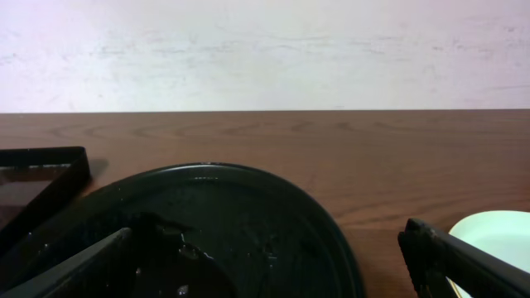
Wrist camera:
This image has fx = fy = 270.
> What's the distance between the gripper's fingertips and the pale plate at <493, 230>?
about 319 mm
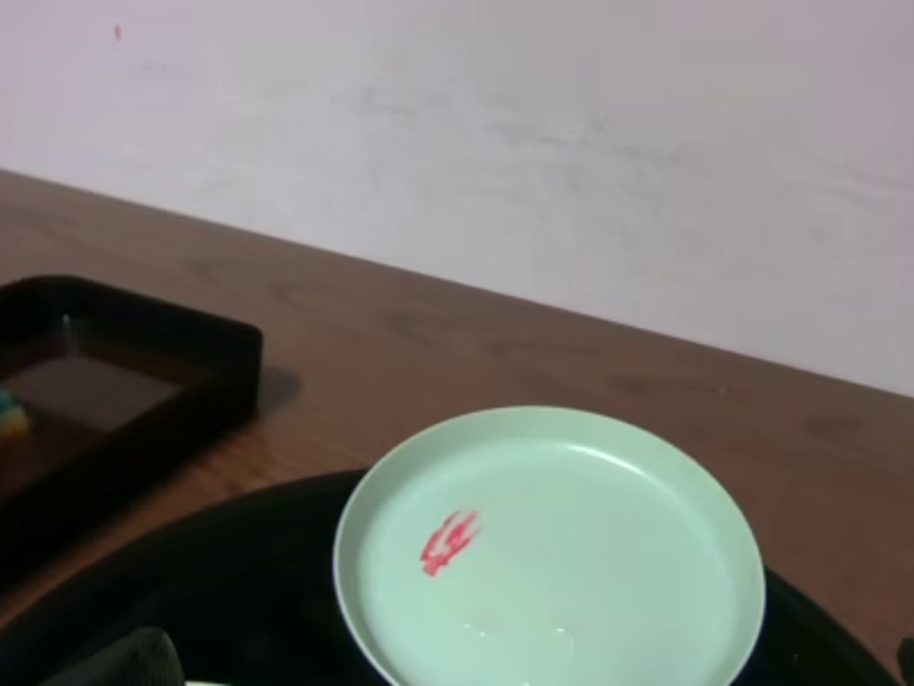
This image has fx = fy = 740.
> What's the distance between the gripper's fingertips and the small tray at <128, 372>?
about 447 mm
